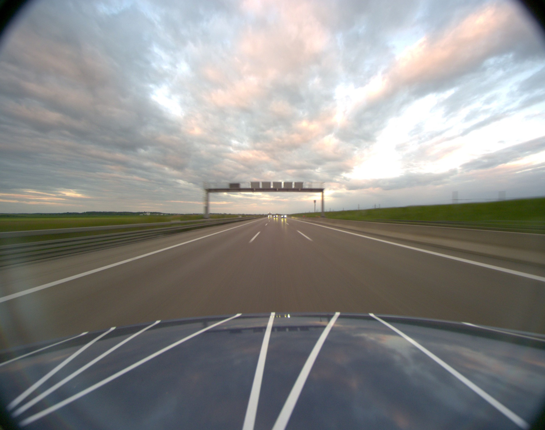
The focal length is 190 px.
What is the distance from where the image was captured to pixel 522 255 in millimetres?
5359

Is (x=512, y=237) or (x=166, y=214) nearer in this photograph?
(x=512, y=237)

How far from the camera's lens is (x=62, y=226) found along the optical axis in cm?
1129

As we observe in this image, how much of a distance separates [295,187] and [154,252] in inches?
1027

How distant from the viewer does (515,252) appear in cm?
555

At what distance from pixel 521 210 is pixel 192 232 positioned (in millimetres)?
39748

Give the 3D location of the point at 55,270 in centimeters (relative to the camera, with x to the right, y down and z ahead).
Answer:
(-740, 179, 649)

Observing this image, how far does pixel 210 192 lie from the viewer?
32262mm

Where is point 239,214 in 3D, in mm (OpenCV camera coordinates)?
(-12068, -1023, 68432)

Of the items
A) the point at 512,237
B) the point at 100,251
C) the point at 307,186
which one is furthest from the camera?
the point at 307,186

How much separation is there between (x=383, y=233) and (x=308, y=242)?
16.9 ft

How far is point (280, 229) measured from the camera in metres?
20.7

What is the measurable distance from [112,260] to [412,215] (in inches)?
1936

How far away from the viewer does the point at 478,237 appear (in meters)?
6.56

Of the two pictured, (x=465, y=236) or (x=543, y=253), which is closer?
(x=543, y=253)

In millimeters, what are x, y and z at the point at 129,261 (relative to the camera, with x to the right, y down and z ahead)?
(-5584, 1735, 7412)

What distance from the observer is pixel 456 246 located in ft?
24.0

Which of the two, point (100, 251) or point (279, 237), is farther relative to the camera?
point (279, 237)

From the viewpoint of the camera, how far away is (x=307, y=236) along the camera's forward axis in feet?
44.7

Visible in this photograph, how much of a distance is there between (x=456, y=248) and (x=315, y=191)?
2544cm

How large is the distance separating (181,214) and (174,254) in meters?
20.3

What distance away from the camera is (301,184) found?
107 feet

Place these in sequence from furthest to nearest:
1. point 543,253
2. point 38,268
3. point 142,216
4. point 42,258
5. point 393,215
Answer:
point 393,215
point 142,216
point 42,258
point 38,268
point 543,253
